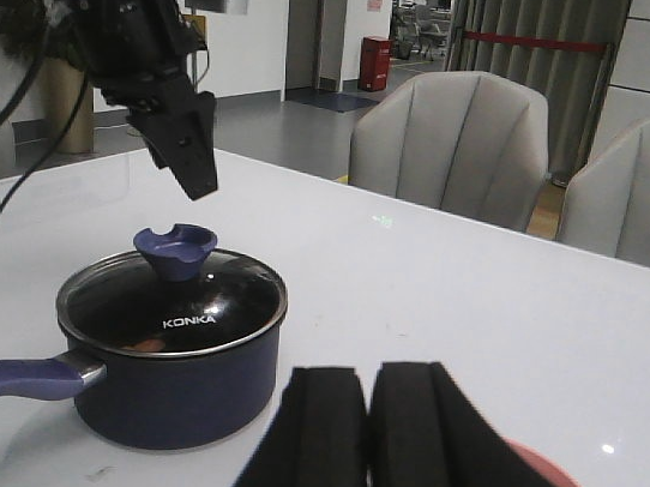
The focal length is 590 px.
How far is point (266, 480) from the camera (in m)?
0.088
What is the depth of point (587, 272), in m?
0.816
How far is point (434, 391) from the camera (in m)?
0.123
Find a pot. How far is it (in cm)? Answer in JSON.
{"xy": [169, 323], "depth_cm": 42.4}
